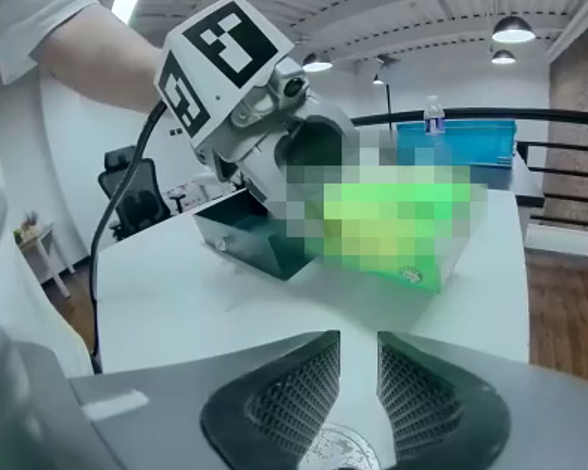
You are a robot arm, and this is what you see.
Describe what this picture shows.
A gripper's view of a white table in a bright room, where another device with black-and-white markers is held over a dark open box beside a pixelated green area.
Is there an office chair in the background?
Yes, a black one.
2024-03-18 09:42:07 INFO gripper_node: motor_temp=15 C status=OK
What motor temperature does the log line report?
15 C
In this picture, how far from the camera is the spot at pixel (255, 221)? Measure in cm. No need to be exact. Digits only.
45
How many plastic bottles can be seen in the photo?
There is one plastic bottle.
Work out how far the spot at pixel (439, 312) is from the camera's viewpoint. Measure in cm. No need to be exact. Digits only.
16
